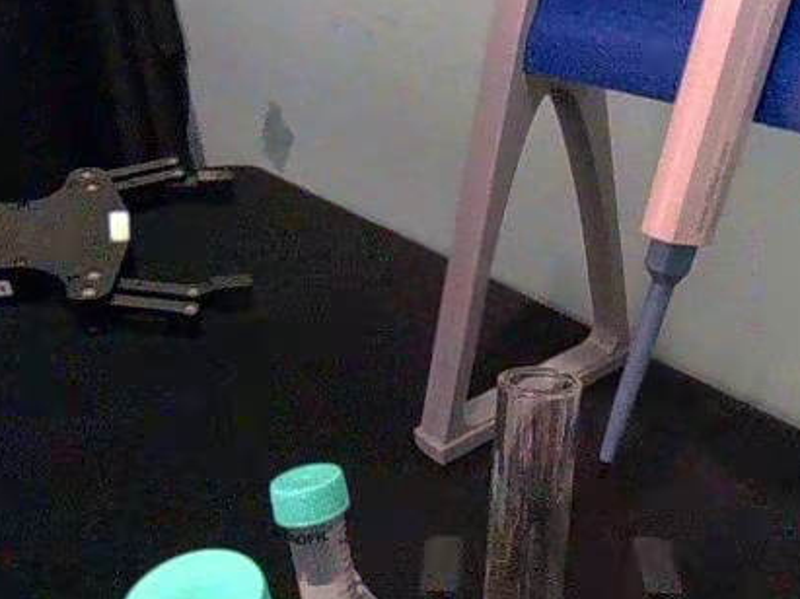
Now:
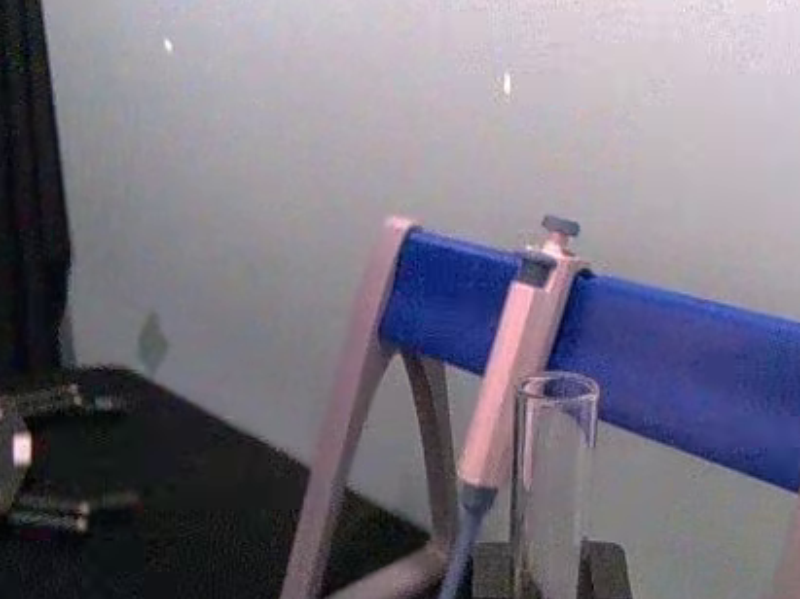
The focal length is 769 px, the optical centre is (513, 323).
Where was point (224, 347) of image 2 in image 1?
[348, 131]
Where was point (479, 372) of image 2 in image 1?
[666, 95]
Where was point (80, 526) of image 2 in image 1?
[190, 310]
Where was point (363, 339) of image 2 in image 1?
[504, 72]
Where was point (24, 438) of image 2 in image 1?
[121, 215]
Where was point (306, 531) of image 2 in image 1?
[447, 318]
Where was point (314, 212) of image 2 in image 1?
out of view
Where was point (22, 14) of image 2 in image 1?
out of view
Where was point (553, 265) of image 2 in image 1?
out of view
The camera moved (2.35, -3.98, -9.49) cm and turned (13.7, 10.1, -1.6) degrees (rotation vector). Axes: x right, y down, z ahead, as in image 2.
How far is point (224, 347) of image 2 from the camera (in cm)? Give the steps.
Same point in image 1: (348, 131)
Lens distortion: small
Without the rotation = (348, 131) rotated by (-13.7, -10.1, 1.6) degrees = (209, 307)
Parallax in y = 307 - 347 = -40 px
Pixels from centre = 307 - 323 = -16 px
Depth = (focal length * move down - pixels from centre * move ahead) / parallax = (769 * (-3.98) - (-16) * (-9.49)) / (-40) = (-3060.62 - 151.84) / (-40) = -3212.46 / (-40) = 80.3 cm
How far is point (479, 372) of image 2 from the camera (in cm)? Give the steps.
Same point in image 1: (666, 95)
Lens distortion: small
Without the rotation = (666, 95) rotated by (-13.7, -10.1, 1.6) degrees = (528, 290)
Parallax in y = 290 - 372 = -82 px
Pixels from centre = 290 - 323 = -33 px
Depth = (focal length * move down - pixels from centre * move ahead) / parallax = (769 * (-3.98) - (-33) * (-9.49)) / (-82) = (-3060.62 - 313.17) / (-82) = -3373.79 / (-82) = 41.1 cm
